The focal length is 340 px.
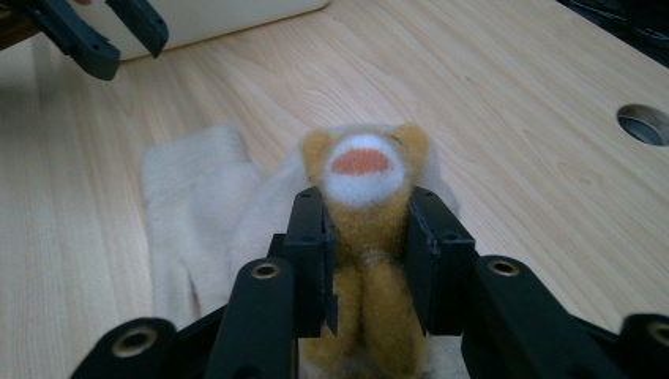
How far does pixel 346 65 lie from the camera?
337 mm

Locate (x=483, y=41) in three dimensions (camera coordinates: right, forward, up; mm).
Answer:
(158, 360, 155)

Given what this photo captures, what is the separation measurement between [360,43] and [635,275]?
300mm

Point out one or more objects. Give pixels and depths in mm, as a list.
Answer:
- bin (237, 16): 348 mm

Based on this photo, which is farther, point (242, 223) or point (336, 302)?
point (242, 223)

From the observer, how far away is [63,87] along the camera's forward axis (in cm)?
31.7

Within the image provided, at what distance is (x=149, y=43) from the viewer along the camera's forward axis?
0.698 feet

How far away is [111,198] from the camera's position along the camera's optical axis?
0.836ft

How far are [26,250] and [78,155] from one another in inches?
3.21

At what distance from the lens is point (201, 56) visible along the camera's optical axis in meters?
0.342

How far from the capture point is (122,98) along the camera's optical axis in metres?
0.309

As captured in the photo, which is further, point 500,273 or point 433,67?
point 433,67

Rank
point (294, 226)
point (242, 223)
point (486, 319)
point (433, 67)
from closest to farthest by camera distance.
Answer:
point (486, 319) < point (294, 226) < point (242, 223) < point (433, 67)

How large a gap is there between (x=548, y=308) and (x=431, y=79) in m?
0.303

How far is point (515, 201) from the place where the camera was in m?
0.256

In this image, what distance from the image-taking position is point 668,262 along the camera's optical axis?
232mm

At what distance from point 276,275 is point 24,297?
0.797 ft

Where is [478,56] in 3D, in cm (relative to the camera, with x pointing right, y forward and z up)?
(14.7, 34.7, 13.5)
